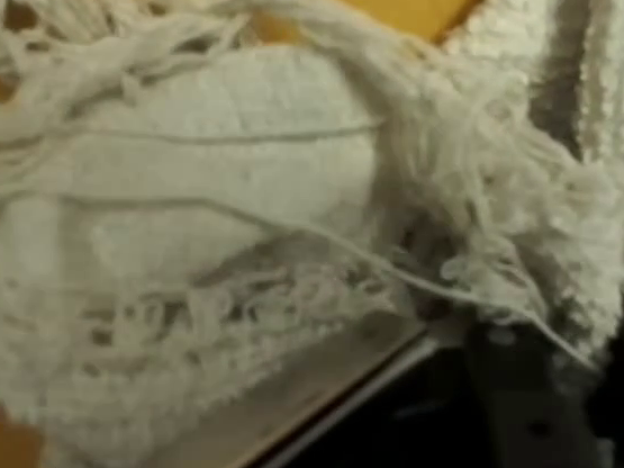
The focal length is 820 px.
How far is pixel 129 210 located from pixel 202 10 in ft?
0.107

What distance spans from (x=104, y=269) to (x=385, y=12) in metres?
0.062

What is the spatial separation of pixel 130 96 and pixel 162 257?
0.025 metres

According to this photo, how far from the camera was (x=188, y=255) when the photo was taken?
13.4cm

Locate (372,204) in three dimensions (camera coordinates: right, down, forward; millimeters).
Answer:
(10, -5, 139)

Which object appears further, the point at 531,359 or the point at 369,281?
the point at 369,281

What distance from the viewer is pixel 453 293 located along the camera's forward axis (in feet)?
0.436

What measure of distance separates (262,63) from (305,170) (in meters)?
0.018

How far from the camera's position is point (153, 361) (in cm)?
13.5

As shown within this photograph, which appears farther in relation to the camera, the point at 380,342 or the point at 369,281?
the point at 369,281

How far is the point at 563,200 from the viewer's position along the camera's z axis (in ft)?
0.423

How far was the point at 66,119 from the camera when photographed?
128 mm

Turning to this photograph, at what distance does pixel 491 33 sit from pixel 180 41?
0.052 metres

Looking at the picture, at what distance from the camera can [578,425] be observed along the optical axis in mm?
93

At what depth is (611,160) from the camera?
133 millimetres

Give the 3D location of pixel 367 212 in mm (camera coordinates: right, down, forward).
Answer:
(9, -4, 139)

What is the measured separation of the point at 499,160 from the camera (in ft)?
0.428

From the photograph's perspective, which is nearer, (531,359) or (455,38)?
(531,359)

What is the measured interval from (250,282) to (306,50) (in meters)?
0.039

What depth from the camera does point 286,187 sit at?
13.5 centimetres

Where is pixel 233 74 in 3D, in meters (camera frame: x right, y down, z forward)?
(-0.012, -0.025, 0.131)
